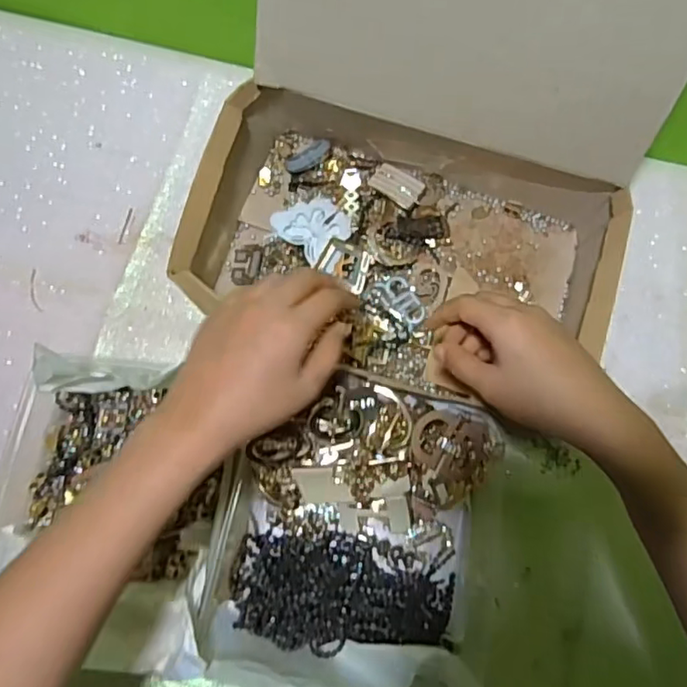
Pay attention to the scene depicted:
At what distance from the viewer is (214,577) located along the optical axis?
444mm

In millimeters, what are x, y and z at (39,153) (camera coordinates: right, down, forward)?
(-297, -193, 580)

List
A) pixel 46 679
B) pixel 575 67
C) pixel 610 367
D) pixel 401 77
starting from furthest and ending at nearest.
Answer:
pixel 610 367 → pixel 401 77 → pixel 575 67 → pixel 46 679

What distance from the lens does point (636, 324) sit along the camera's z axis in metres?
0.526

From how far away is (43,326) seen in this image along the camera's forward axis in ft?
1.785

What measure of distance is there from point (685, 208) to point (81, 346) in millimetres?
577

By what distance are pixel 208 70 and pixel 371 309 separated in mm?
306

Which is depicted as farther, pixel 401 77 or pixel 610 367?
pixel 610 367

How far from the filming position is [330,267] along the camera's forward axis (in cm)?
52.0

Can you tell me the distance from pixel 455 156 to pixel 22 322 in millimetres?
410

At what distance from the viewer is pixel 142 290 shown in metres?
0.554

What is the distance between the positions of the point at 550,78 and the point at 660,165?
22.0 cm

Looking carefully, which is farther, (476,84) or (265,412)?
(476,84)

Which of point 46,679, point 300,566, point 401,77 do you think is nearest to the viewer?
point 46,679

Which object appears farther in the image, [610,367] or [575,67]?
[610,367]

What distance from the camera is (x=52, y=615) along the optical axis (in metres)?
0.296

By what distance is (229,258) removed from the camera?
552 mm

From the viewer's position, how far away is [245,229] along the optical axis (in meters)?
0.558

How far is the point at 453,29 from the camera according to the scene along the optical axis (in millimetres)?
393

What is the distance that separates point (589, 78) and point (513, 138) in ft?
0.232

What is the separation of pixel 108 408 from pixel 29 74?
1.203 feet

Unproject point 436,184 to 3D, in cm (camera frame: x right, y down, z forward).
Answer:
(9.3, -15.9, 55.0)

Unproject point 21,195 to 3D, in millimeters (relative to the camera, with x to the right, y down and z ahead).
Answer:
(-306, -150, 573)
